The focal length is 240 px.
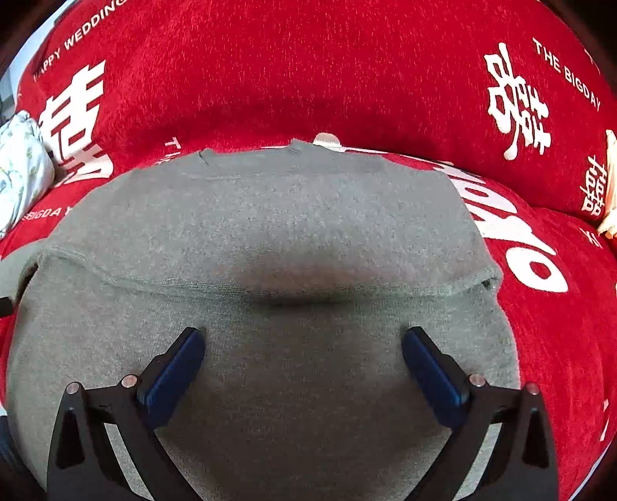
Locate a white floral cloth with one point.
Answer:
[19, 166]

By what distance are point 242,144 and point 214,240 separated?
0.22 metres

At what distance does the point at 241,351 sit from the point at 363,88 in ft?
0.97

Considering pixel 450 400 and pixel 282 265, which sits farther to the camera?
pixel 282 265

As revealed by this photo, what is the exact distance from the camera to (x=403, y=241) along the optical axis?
0.474 feet

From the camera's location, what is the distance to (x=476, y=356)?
96 millimetres

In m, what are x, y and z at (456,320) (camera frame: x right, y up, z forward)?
(0.087, -0.032, 0.111)

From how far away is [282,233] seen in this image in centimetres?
15.7

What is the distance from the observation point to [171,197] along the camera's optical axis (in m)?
0.20

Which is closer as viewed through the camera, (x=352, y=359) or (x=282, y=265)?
(x=352, y=359)

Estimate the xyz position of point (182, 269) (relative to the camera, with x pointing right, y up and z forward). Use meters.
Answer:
(-0.076, -0.004, 0.137)

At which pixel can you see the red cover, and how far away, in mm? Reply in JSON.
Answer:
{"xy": [309, 77], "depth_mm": 220}

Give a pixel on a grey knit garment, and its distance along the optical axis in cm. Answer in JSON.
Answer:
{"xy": [270, 231], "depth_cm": 15.9}

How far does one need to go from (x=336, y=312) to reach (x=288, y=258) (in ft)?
0.14

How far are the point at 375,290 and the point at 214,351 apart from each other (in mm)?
87

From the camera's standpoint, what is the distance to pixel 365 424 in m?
0.08

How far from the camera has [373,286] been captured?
4.72 inches

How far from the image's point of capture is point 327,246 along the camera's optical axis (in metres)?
0.14

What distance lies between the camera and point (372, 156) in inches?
9.55

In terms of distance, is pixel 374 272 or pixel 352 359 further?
pixel 374 272
